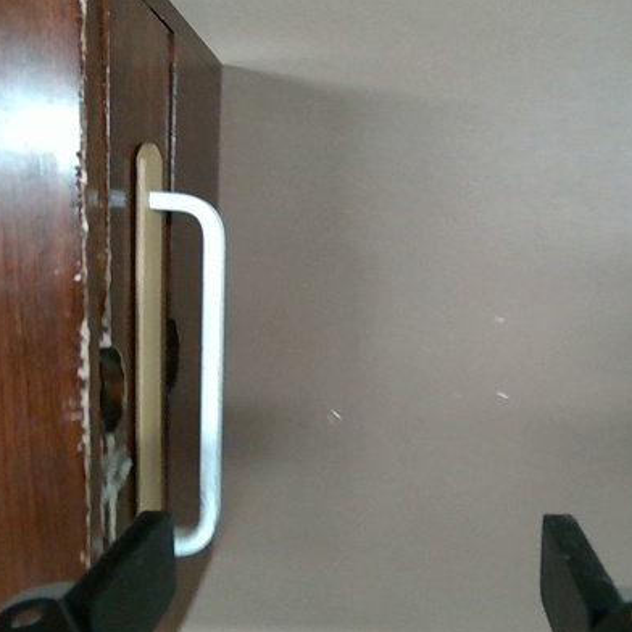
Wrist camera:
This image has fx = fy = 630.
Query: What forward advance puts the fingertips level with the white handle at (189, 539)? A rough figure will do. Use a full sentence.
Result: The forward offset of the white handle at (189, 539) from the gripper's fingertips along the tool axis is 11 centimeters.
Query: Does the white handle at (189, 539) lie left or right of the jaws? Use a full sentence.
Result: With respect to the fingers, the white handle at (189, 539) is located on the left.
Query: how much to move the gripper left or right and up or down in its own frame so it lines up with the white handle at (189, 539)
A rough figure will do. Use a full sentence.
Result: The sideways and vertical offset from the gripper's axis to the white handle at (189, 539) is 8 centimeters to the left and 5 centimeters down.
